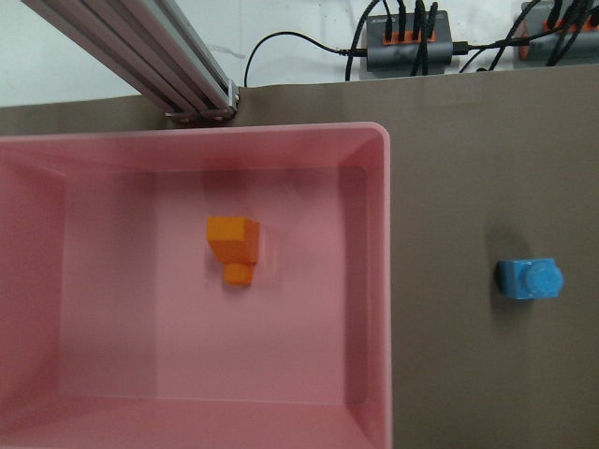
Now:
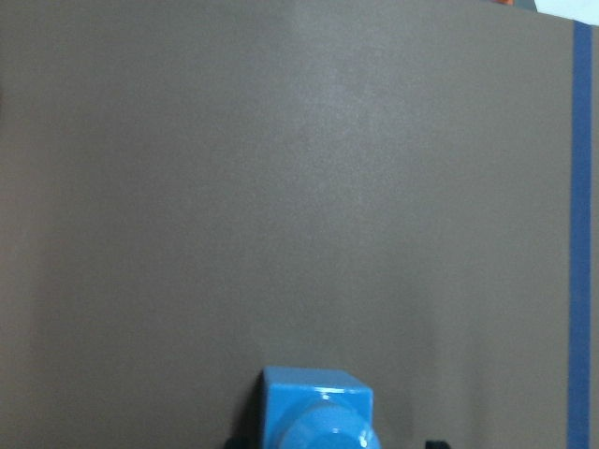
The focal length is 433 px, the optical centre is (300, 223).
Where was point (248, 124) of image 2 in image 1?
[470, 157]
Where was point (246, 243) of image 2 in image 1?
[481, 210]
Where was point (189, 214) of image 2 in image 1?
[453, 202]
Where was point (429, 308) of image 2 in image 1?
[571, 225]
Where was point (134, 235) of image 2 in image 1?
[433, 215]
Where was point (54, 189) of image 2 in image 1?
[397, 202]
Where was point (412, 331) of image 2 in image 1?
[564, 236]
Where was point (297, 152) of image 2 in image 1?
[495, 165]
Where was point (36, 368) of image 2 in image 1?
[409, 271]
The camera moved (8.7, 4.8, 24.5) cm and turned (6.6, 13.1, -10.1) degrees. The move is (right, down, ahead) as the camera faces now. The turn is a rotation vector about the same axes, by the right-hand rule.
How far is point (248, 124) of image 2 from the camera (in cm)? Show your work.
Match in image 1: (470, 157)
Lens distortion: small
With the camera's turn undone = (470, 157) rotated by (-6.6, -13.1, 10.1) degrees = (367, 230)
Parallax in x = 367 - 248 = 119 px
Pixels from centre = 367 - 300 = 67 px
Depth = (focal length * move right - pixels from centre * move ahead) / parallax = (433 * 8.7 - 67 * 24.5) / 119 = (3767.1 - 1641.5) / 119 = 2125.6 / 119 = 17.9 cm
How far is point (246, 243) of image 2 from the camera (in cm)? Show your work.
Match in image 1: (481, 210)
Lens distortion: small
With the camera's turn undone = (481, 210) rotated by (-6.6, -13.1, 10.1) degrees = (370, 281)
Parallax in x = 370 - 246 = 124 px
Pixels from centre = 370 - 300 = 70 px
Depth = (focal length * move right - pixels from centre * move ahead) / parallax = (433 * 8.7 - 70 * 24.5) / 124 = (3767.1 - 1715) / 124 = 2052.1 / 124 = 16.5 cm
